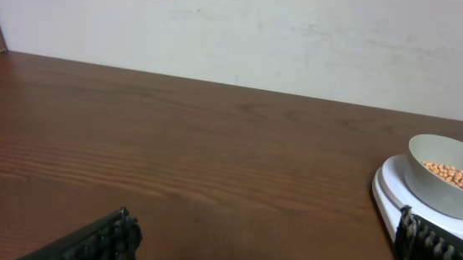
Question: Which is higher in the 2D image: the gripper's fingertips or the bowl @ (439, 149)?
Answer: the bowl @ (439, 149)

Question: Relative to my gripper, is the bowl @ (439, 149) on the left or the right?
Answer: right

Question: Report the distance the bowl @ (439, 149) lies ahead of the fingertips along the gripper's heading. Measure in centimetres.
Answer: around 24.7 centimetres

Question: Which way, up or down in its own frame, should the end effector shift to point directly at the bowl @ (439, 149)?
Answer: down

